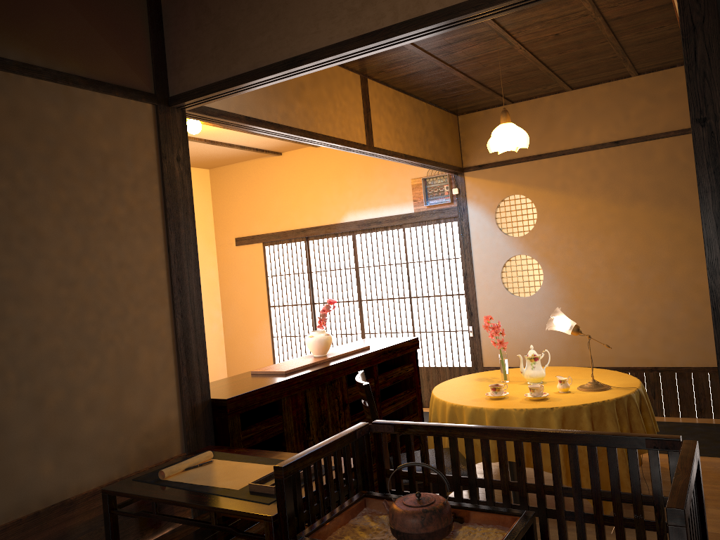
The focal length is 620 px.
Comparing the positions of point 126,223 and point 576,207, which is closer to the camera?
point 126,223

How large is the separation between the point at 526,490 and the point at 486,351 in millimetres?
4231

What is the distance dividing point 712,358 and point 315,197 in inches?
173

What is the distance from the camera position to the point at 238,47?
286 centimetres

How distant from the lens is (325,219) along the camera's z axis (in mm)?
7334

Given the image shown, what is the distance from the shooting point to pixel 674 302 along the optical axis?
544 cm

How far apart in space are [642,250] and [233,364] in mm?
5128

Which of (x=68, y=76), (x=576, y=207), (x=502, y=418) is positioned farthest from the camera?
(x=576, y=207)

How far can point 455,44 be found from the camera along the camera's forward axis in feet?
14.2

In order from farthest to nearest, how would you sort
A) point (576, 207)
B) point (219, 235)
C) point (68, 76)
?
1. point (219, 235)
2. point (576, 207)
3. point (68, 76)

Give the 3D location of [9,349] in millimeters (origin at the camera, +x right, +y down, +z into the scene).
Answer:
(-1310, 366, 2329)

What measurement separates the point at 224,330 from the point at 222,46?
5.77 meters

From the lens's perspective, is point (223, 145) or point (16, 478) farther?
point (223, 145)

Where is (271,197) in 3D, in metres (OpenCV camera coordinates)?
(-1.11, -0.67, 7.74)

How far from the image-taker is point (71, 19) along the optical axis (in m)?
2.69

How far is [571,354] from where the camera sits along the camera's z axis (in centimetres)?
591

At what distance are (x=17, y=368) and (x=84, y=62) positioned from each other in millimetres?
1324

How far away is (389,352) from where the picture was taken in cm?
454

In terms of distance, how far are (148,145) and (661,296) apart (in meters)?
4.54

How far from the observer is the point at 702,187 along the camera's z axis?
6.24 ft

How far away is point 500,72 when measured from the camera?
5108 mm

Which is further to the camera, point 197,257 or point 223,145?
point 223,145

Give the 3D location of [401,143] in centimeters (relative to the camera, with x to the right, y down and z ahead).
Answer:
(35, -92, 528)
